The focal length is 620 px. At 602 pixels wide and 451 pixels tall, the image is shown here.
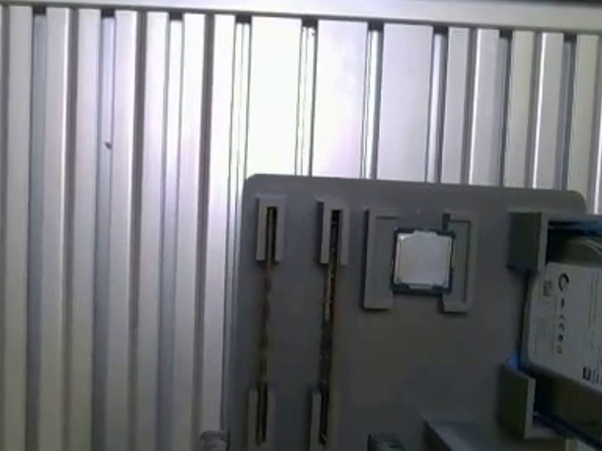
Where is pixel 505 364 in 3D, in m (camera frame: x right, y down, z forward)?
(0.123, 0.084, 0.378)

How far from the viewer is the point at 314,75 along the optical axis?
37.5 cm

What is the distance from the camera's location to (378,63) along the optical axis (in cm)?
37.8

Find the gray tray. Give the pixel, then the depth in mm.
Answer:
(427, 392), 375 mm

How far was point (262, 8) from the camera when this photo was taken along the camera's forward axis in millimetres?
370

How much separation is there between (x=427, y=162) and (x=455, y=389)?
0.138m

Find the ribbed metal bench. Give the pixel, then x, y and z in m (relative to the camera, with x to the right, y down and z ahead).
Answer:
(35, 268), at (-0.158, 0.026, 0.357)

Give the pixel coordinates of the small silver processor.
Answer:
[424, 259]

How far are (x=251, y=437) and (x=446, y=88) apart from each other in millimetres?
236

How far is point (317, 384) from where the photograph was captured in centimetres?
36.7

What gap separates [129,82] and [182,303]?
0.441ft

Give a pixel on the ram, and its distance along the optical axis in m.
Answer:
(328,321), 0.364 m

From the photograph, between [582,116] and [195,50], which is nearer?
[195,50]

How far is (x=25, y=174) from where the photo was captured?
35.6 centimetres

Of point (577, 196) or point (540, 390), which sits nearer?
point (540, 390)

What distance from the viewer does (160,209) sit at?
14.37 inches

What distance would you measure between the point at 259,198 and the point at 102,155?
0.326ft

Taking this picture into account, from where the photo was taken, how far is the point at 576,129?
0.390 m

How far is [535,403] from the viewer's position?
1.168 ft

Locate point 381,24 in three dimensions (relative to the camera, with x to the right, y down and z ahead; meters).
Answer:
(0.047, -0.119, 0.379)
